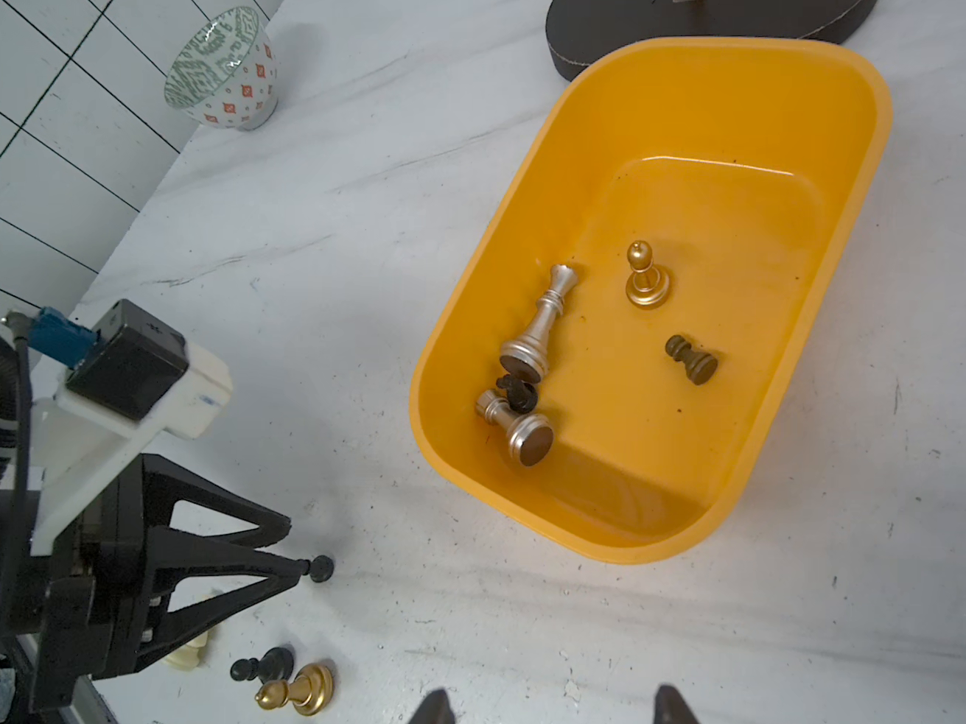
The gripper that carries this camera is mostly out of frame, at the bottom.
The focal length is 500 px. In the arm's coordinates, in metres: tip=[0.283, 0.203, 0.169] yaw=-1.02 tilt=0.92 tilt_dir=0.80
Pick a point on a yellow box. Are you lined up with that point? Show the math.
Yellow box: pixel (707, 148)
Where the gripper would land if lowered straight down: (652, 690)
Error right in the image ≈ 0.057 m
Error up in the image ≈ 0.272 m
Image right, in the arm's axes = (cos(yaw), sin(yaw)) = (cos(-1.02), sin(-1.02)) = (0.523, -0.852)
Image up, in the arm's axes = (-sin(yaw), cos(yaw)) = (0.852, 0.523)
Move = error right · image right + error up · image up = 0.057 · (0.523, -0.852) + 0.272 · (0.852, 0.523) = (0.262, 0.094) m
New position = tip + move = (0.283, 0.203) + (0.262, 0.094) = (0.545, 0.297) m
Length of the move = √(0.262² + 0.094²) = 0.278 m
Lined up (within 0.02 m)? 0.278 ≥ 0.02, so no
